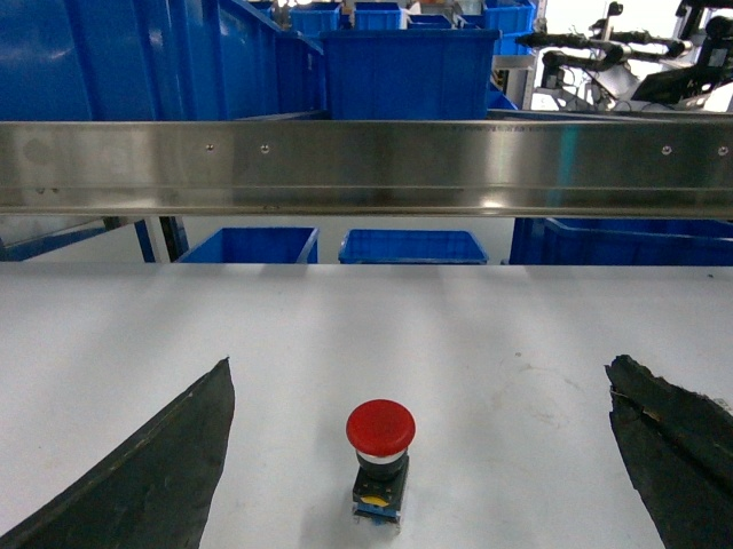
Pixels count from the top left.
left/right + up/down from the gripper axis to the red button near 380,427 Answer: left: 0.2 inches; down: 5.1 inches
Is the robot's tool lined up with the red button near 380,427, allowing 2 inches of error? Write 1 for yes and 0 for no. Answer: 0
